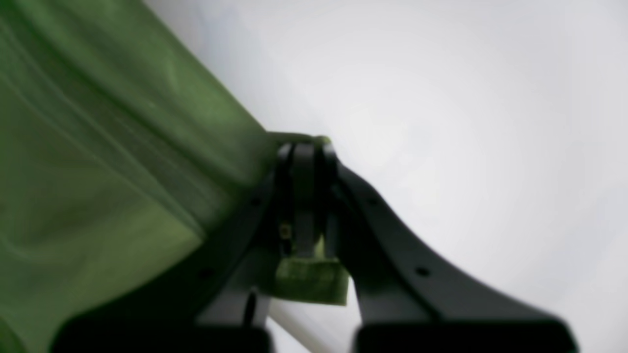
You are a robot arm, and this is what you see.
How far is it from pixel x=381, y=291 over to pixel x=424, y=159?
Options: 40.2 cm | 24.3 cm | 66.8 cm
24.3 cm
How far is it from pixel x=444, y=271 over to pixel x=392, y=160?
Options: 64.0 cm | 38.4 cm | 23.1 cm | 106.7 cm
23.1 cm
How far is it from pixel x=225, y=233 over to pixel x=378, y=217?
Options: 1.2 cm | 4.2 cm | 2.2 cm | 8.0 cm
4.2 cm
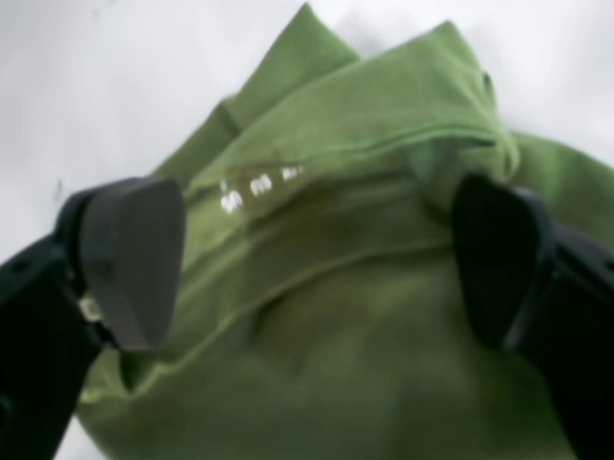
How far is it from pixel x=584, y=21 over to pixel x=83, y=29?
Options: 7.6 cm | 27.2 cm | 17.8 cm | 11.6 cm
27.2 cm
How far is it from pixel x=573, y=37 over to pixel x=175, y=62?
Options: 1.9 cm | 4.1 cm | 8.8 cm | 18.9 cm
18.9 cm
How far is it from pixel x=522, y=135 over to pixel x=62, y=352?
Options: 9.0 cm | 5.3 cm | 3.1 cm | 15.2 cm
15.2 cm
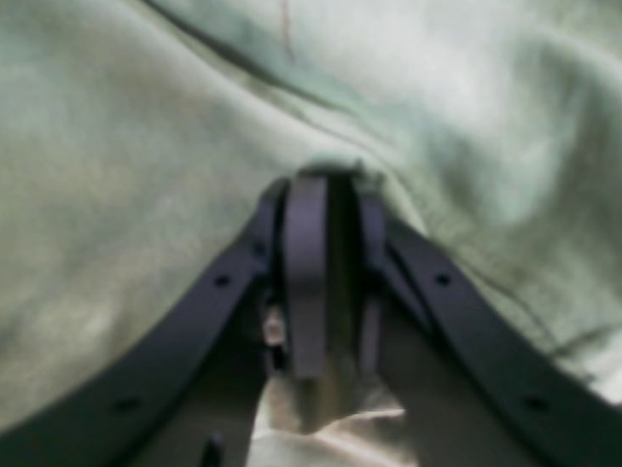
How far is it from pixel x=89, y=48 over to pixel x=49, y=204?
Options: 2.0 cm | 7.6 cm | 3.9 cm
3.9 cm
How far is it from pixel x=609, y=189 over to pixel x=584, y=54?
Options: 0.9 cm | 1.6 cm | 3.0 cm
3.0 cm
How far is it from pixel x=559, y=406 over to pixel x=603, y=291?
Options: 5.8 cm | 2.7 cm
5.8 cm
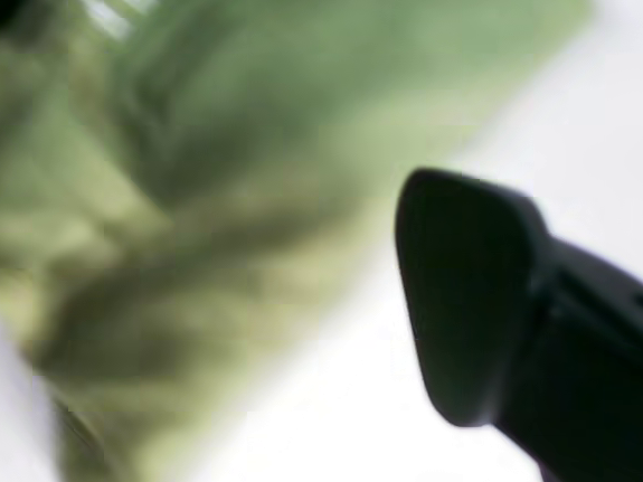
How far is it from pixel x=68, y=159 over to pixel x=379, y=24?
Options: 13.7 cm | 6.4 cm
13.7 cm
How far is it from pixel x=624, y=106 over to pixel x=217, y=236?
Options: 7.1 cm | 14.6 cm
14.6 cm
How far is it from pixel x=372, y=191 over to pixel x=365, y=170?
0.8 cm
